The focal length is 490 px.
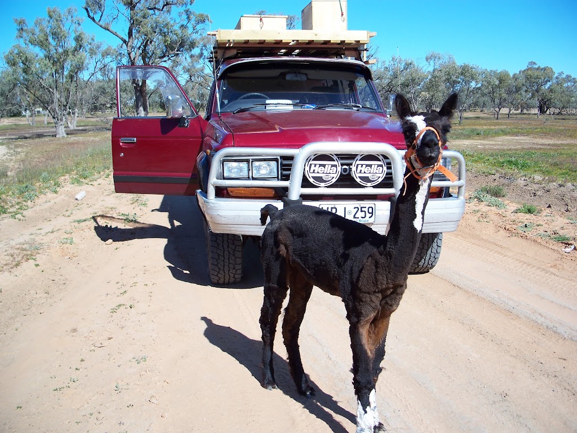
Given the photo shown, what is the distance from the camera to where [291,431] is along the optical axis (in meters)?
3.09

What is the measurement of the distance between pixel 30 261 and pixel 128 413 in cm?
432

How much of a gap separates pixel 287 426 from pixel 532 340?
2.28 m

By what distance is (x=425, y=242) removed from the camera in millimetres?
5211

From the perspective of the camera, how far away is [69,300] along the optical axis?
17.7ft

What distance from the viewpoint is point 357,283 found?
2811 mm

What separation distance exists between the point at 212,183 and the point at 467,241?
4180mm

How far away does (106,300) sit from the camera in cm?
518

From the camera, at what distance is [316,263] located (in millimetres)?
3080

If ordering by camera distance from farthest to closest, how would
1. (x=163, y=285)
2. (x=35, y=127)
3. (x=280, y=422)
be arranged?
(x=35, y=127), (x=163, y=285), (x=280, y=422)

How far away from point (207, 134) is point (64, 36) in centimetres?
3829

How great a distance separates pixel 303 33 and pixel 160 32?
3016 cm

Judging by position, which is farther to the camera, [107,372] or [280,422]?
[107,372]

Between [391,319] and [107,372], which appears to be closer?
[107,372]

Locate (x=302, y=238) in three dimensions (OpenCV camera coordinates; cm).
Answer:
(9, 15, 319)

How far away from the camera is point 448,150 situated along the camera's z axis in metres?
4.52

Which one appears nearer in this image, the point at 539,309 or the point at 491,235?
the point at 539,309

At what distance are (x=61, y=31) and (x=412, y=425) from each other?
41594mm

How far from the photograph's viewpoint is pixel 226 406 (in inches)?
131

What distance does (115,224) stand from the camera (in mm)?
8648

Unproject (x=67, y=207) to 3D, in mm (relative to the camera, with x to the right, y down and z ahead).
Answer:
(-4734, -200, 10422)

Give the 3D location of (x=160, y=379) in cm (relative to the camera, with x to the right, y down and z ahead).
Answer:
(-95, 122, 363)

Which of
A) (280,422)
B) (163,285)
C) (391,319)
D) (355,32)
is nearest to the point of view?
(280,422)
